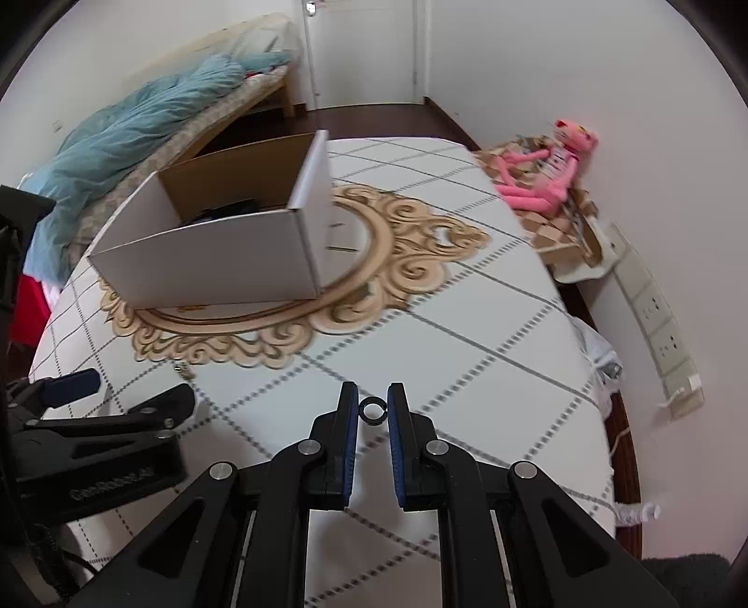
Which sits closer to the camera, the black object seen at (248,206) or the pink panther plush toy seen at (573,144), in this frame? the black object
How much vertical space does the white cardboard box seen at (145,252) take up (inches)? 2.8 inches
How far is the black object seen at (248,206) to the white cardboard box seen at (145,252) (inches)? 4.4 inches
